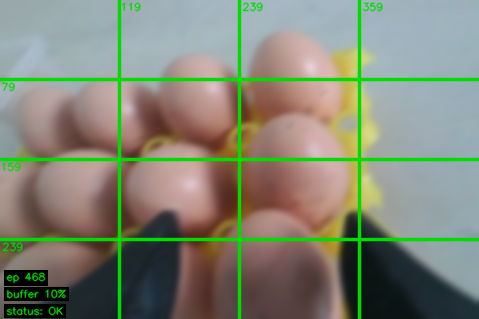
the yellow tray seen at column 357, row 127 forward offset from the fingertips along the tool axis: 6.5 cm
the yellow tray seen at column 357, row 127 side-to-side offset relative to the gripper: right by 4.2 cm
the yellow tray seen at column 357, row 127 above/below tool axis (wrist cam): up by 1.1 cm
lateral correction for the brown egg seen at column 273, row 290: right by 0.3 cm
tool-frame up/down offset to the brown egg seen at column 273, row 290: down by 1.2 cm
